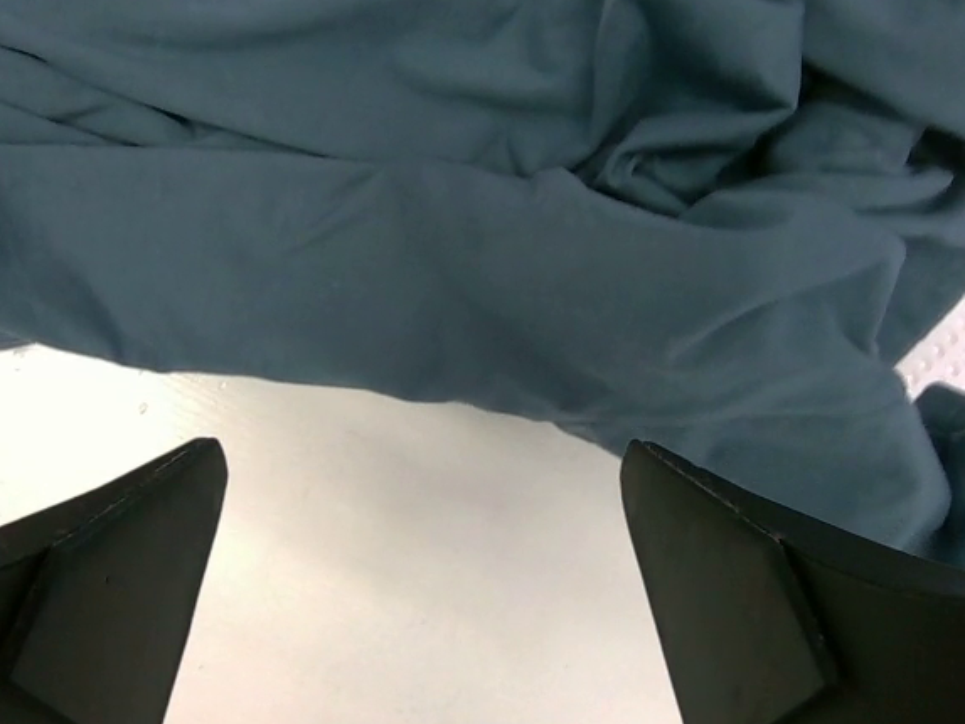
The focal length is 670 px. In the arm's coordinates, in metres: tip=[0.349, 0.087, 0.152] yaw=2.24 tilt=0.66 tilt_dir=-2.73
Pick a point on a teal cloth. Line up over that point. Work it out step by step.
Teal cloth: at (393, 211)
Where the gripper would land: (363, 341)
Offset right in the picture ≈ 0.012 m
Offset up in the picture ≈ 0.053 m
Picture right, in the arm's axes = (cos(yaw), sin(yaw)) = (cos(2.24), sin(2.24)) = (-0.620, 0.784)
Picture up, in the arm's axes = (-sin(yaw), cos(yaw)) = (-0.784, -0.620)
Move = offset right · picture right + offset up · picture up = 0.012 · (-0.620, 0.784) + 0.053 · (-0.784, -0.620) = (-0.049, -0.023) m
Goal = tip + move = (0.349, 0.087) + (-0.049, -0.023) = (0.300, 0.064) m
Distance to move = √((-0.049)² + (-0.023)²) = 0.054 m
Lined up before moving (within 0.02 m)? 0.054 ≥ 0.02, so no
